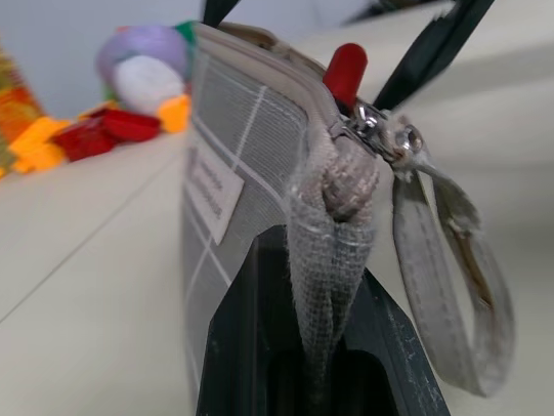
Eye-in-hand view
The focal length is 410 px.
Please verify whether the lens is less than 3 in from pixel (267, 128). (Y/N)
N
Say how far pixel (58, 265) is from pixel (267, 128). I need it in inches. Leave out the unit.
8.9
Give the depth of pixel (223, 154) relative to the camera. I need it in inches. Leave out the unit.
5.4
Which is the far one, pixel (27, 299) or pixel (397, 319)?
pixel (27, 299)
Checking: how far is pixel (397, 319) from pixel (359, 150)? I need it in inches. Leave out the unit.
1.1
